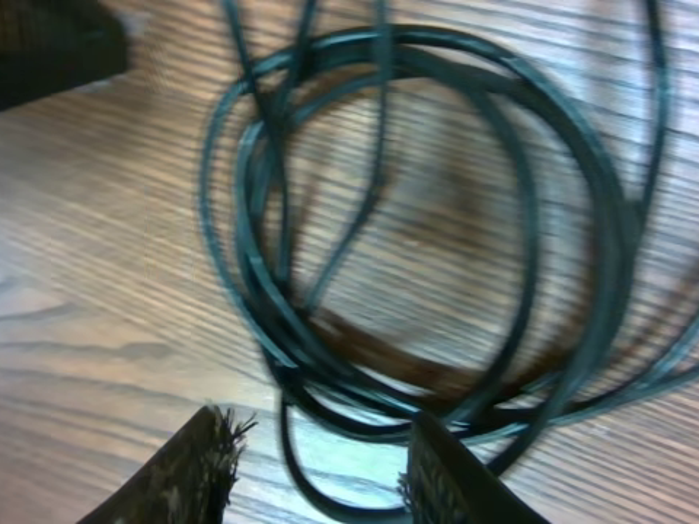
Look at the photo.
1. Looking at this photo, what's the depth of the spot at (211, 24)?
Somewhere near 15.7 cm.
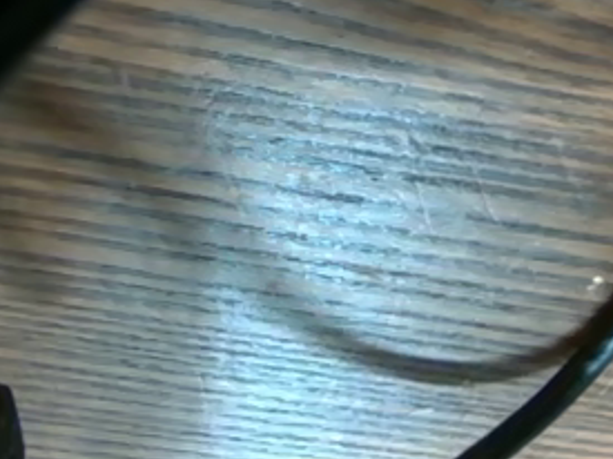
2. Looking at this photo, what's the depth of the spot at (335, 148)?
Somewhere near 9.3 cm.
